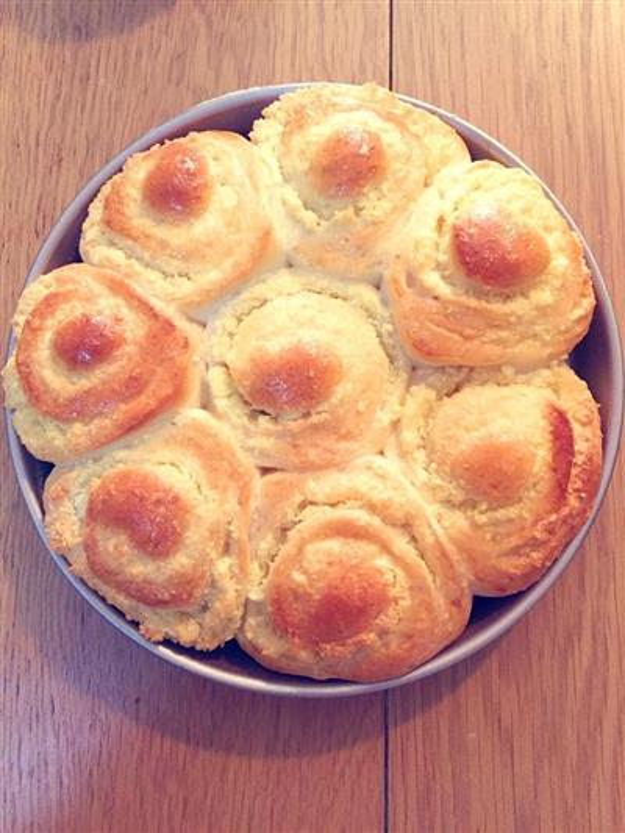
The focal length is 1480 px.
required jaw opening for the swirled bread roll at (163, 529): 3.2 inches.
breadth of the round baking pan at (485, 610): 9.5 inches.
